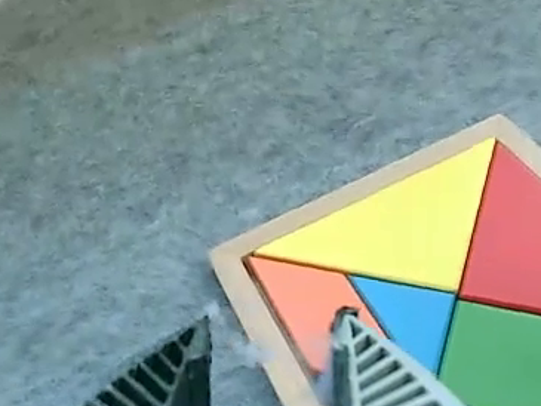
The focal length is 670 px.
Question: What's the z-distance of the green square at (x=512, y=366) from the camera?
Answer: 7.5 inches, roughly.

Question: How far does the surface at (x=417, y=331) lie from the point of view of this shot?
Answer: The camera is 8.0 inches from the surface at (x=417, y=331).

Question: Say which is nearer to the lens: the surface at (x=455, y=239) or the surface at (x=276, y=113).
Answer: the surface at (x=455, y=239)

Question: Between the surface at (x=89, y=174) and the surface at (x=458, y=277), which is at greater depth?
Answer: It would be the surface at (x=89, y=174).

Question: Could you estimate how far the surface at (x=540, y=208) is from the camera?
Answer: Close to 8.9 inches.

Question: Are the camera and the surface at (x=37, y=383) separated by more than 20 inches?
Answer: No.

Question: Distance between the surface at (x=540, y=208) and the surface at (x=458, y=277) please
Answer: It's about 1.5 inches.

